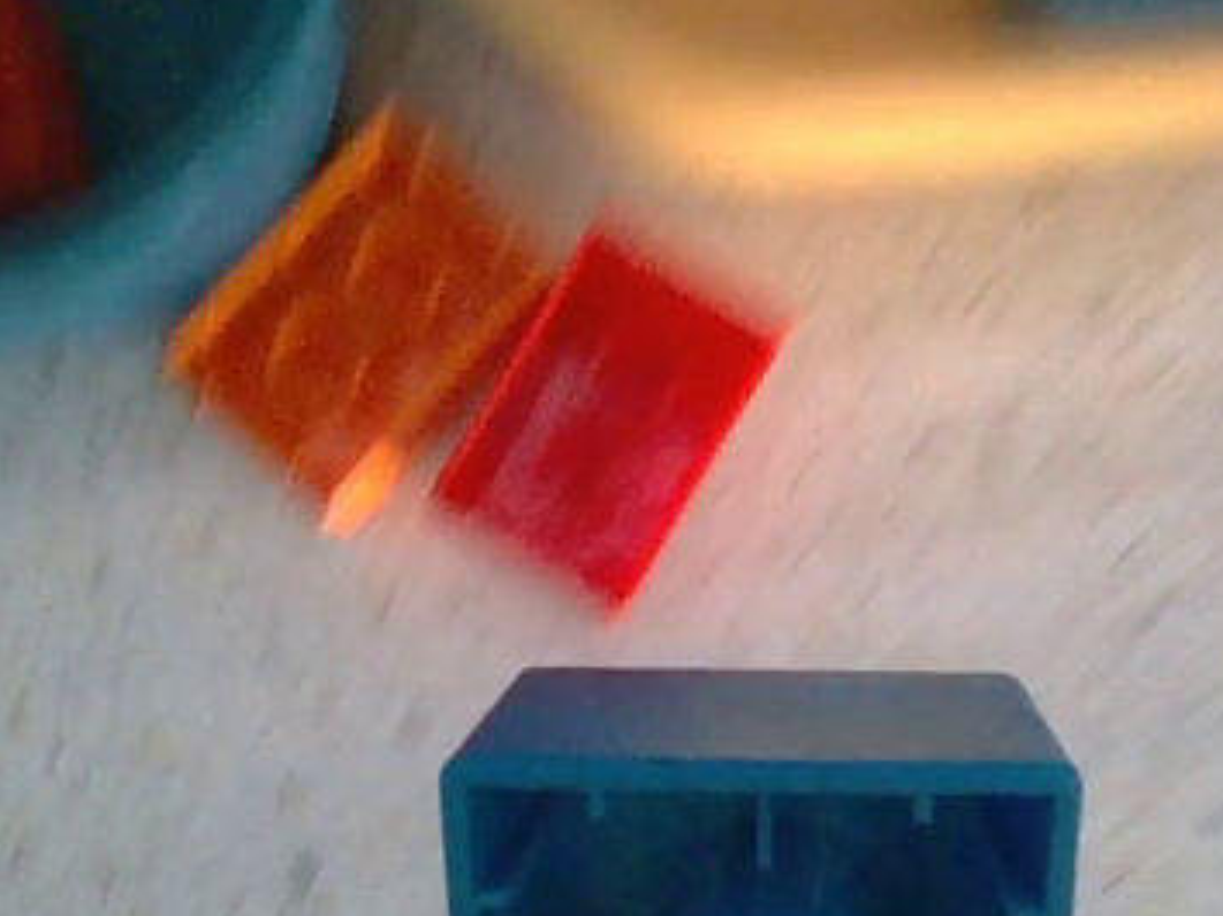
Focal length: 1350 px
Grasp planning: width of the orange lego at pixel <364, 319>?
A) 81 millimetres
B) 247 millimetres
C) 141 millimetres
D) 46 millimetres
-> D
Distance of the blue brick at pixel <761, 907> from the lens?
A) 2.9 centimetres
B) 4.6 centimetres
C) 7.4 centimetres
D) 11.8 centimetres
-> C
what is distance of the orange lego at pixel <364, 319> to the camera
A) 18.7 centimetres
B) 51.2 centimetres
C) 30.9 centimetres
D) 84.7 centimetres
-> A
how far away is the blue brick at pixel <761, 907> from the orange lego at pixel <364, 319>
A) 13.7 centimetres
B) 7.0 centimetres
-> A
